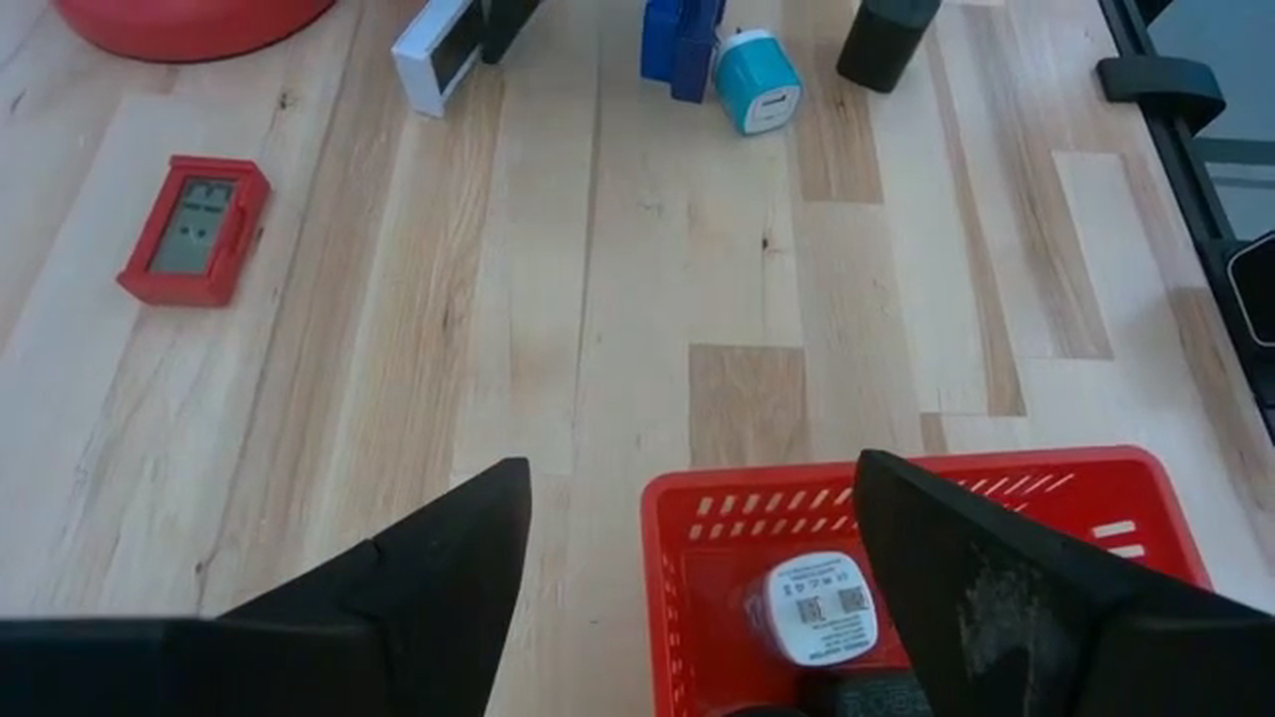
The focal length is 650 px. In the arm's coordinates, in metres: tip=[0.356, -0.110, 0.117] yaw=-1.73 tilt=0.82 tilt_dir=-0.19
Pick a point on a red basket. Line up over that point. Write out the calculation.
Red basket: pixel (738, 518)
Going straight down, the gripper lands at: (670, 558)
Error right in the picture ≈ 0.024 m
Error up in the picture ≈ 0.017 m
Picture right, in the arm's axes = (cos(yaw), sin(yaw)) = (cos(-1.73), sin(-1.73)) = (-0.159, -0.987)
Picture up, in the arm's axes = (-sin(yaw), cos(yaw)) = (0.987, -0.159)
Move = error right * picture right + error up * picture up = 0.024 * (-0.159, -0.987) + 0.017 * (0.987, -0.159) = (0.013, -0.026) m
Target = tip + move = (0.356, -0.110) + (0.013, -0.026) = (0.369, -0.136) m
Length of the move = sqrt(0.013^2 + (-0.026)^2) = 0.029 m
Lined up already (within 0.02 m)? 0.029 >= 0.02, so no
